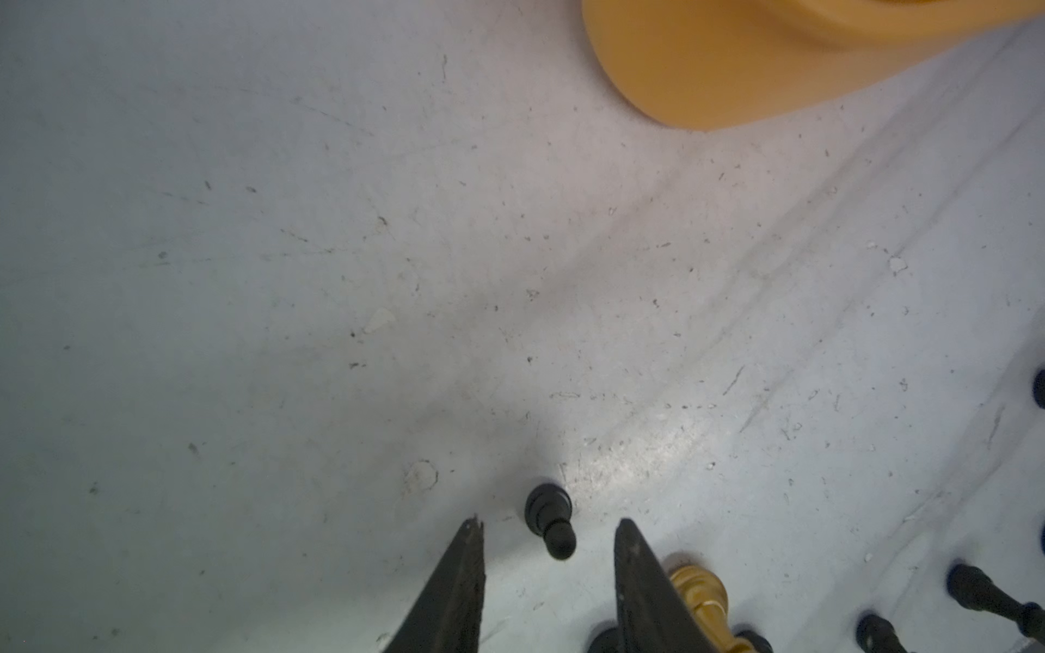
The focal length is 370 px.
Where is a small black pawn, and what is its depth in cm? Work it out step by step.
Position in the image: (549, 506)
Endpoints: (527, 524), (569, 519)
Size in pixels = √((569 − 527)² + (524 − 519)²) = 42 px
True size ≈ 1.4 cm
Distance from the camera = focal length × true size ÷ size in pixels = 370 × 1.4 ÷ 42 = 12.3 cm
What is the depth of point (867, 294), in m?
0.15
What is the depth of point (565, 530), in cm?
10.7
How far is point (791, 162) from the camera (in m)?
0.14
